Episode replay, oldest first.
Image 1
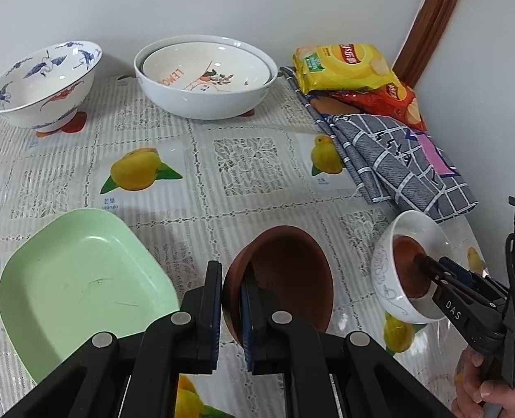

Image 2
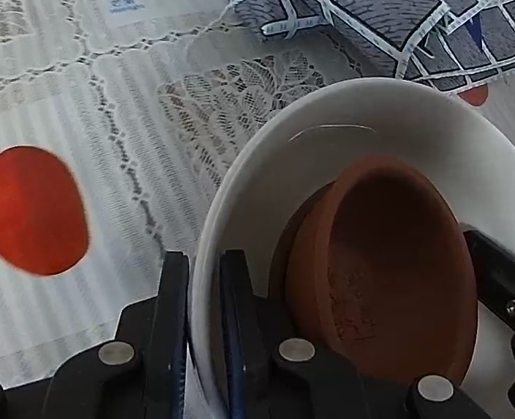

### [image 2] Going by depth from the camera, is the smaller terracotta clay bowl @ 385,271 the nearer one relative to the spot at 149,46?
yes

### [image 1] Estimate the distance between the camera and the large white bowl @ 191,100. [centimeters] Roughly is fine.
Around 25 centimetres.

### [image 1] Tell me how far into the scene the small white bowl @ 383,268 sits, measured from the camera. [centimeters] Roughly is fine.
The camera is 21 centimetres from the small white bowl @ 383,268.

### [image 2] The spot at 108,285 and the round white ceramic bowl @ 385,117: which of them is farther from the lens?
the spot at 108,285

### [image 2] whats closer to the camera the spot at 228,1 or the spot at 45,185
It looks like the spot at 45,185 is nearer.

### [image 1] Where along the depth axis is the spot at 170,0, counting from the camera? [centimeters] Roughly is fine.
The camera is 28 centimetres from the spot at 170,0.

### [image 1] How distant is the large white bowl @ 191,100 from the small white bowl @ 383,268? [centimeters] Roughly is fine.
I'd say 26 centimetres.

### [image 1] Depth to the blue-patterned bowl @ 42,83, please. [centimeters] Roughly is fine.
I'd estimate 25 centimetres.

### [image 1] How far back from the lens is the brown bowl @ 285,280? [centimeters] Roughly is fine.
That's 13 centimetres.

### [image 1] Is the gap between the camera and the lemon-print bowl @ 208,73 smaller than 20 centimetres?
no

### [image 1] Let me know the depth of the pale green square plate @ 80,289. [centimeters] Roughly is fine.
Its depth is about 16 centimetres.

